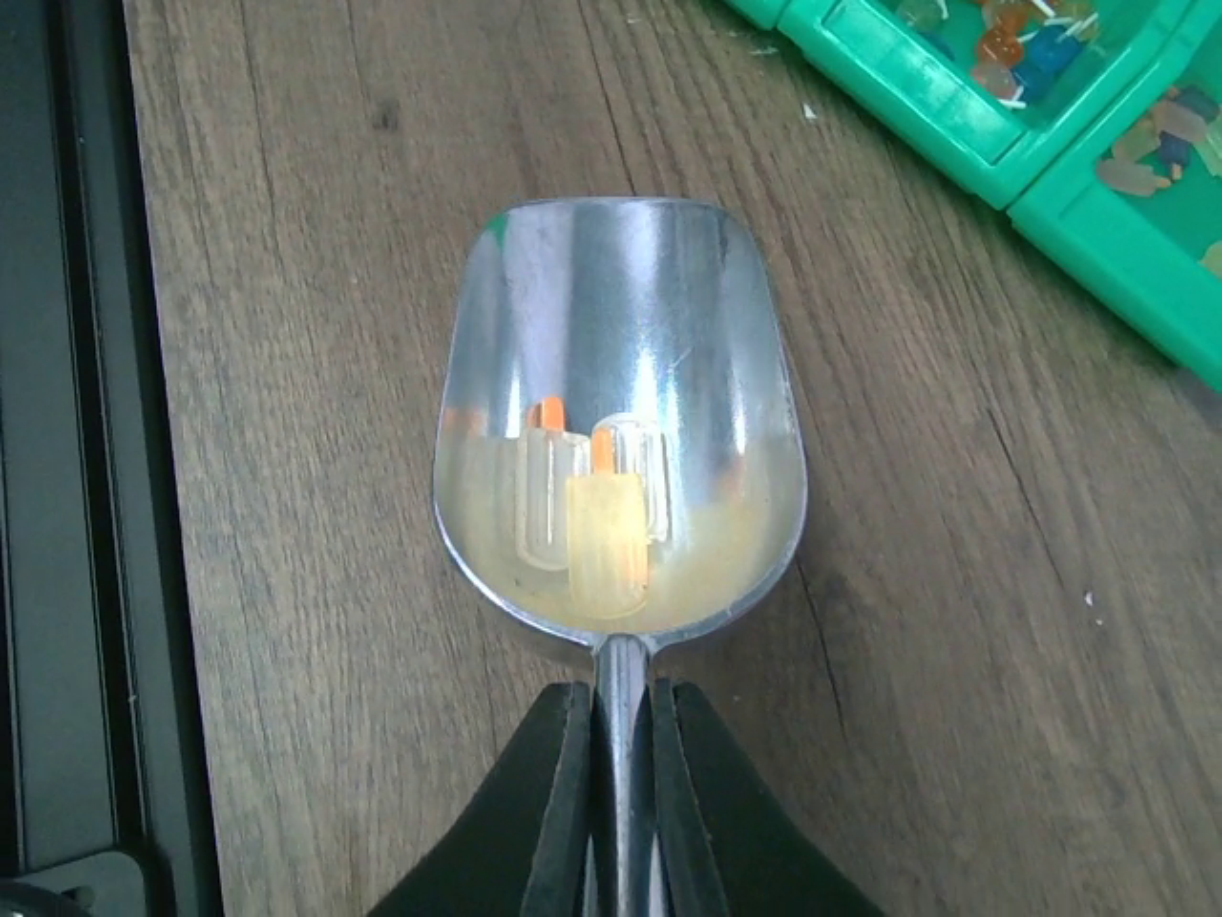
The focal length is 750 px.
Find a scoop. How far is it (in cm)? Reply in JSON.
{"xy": [621, 467], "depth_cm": 12.1}
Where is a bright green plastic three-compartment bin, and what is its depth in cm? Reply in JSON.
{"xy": [1135, 249], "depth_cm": 28.9}
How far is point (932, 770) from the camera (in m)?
0.252
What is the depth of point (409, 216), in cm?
27.7
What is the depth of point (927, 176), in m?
0.335
